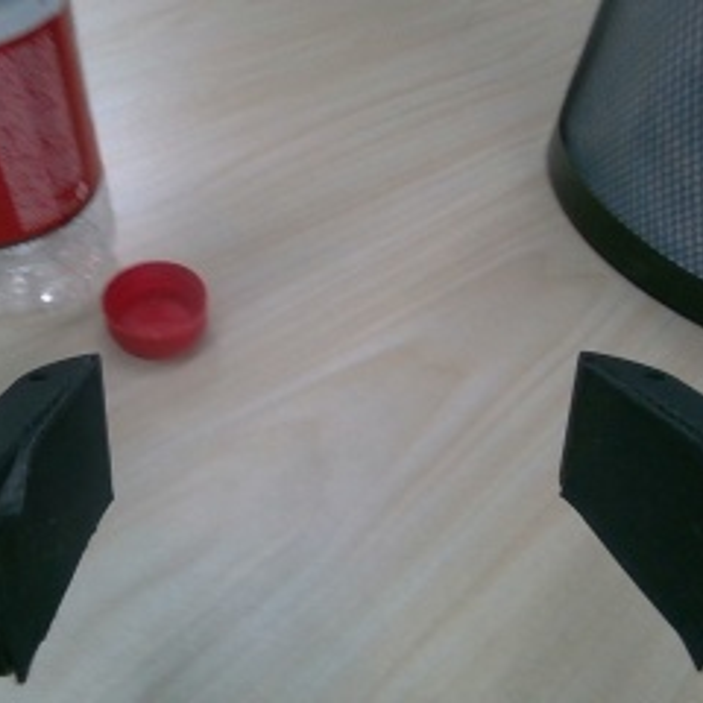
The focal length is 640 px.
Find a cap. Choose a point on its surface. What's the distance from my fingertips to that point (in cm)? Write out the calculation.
Where the fingertips would meet: pixel (329, 393), depth ≈ 11.4 cm
Cap: pixel (156, 291), depth ≈ 21.1 cm
Ahead = object depth - fingertip depth = 21.1 - 11.4 = 9.7 cm
Right of the fingertips ≈ -4.9 cm
Down from the fingertips ≈ -2.7 cm
Distance = sqrt(ahead^2 + right^2 + down^2) = sqrt(9.7^2 + (-4.9)^2 + (-2.7)^2) = 11.2 cm
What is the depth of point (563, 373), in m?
0.209
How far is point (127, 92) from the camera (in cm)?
29.3
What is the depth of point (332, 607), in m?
0.157
